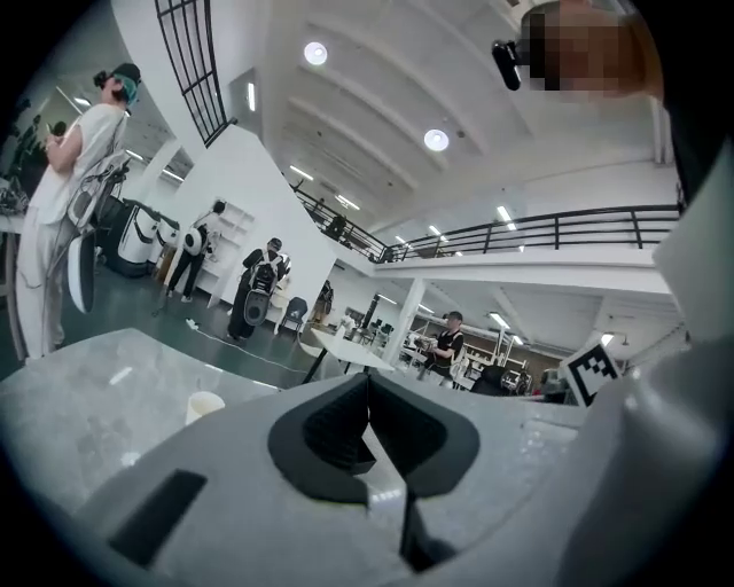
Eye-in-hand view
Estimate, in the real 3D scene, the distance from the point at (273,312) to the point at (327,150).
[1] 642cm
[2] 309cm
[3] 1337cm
[1] 642cm
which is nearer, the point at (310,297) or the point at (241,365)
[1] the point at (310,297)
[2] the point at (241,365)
[2] the point at (241,365)
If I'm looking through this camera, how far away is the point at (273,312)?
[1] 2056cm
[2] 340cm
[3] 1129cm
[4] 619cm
[2] 340cm
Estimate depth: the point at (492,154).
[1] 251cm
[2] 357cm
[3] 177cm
[2] 357cm
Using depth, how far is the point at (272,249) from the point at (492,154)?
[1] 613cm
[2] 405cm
[1] 613cm
